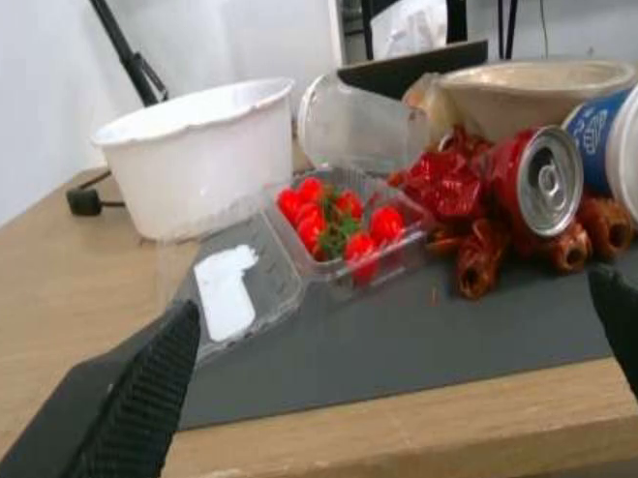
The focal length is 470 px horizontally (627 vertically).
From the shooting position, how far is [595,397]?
211mm

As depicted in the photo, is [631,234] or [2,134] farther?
[2,134]

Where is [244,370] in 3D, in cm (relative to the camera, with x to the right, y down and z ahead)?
(-4.4, 6.0, 28.6)

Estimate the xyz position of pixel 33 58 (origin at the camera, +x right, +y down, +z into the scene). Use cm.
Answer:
(-47.3, -22.5, 82.1)

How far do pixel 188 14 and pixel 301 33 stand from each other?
0.623 feet

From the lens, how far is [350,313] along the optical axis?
0.31 meters

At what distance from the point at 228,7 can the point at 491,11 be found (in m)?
2.27

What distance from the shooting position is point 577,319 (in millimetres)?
258

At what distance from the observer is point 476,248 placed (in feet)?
0.98

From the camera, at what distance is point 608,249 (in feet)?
0.95

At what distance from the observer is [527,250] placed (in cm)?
31.9

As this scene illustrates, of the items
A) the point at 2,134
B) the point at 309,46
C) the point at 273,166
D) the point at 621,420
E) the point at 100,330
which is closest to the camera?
the point at 621,420

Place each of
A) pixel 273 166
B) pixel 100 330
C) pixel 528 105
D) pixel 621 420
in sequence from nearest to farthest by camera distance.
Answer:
1. pixel 621 420
2. pixel 100 330
3. pixel 528 105
4. pixel 273 166

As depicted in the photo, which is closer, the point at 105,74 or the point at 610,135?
the point at 610,135

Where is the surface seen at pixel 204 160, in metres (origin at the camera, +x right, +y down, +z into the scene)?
(-0.105, -0.055, 0.452)

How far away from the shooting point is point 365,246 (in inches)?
13.20

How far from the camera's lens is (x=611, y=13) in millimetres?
2687

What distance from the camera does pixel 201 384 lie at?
0.28 m

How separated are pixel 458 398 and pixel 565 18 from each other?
9.955ft

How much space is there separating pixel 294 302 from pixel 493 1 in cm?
271.1

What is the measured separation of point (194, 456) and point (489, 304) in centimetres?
18.5

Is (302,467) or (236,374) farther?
(236,374)

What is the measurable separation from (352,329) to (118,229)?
369 mm
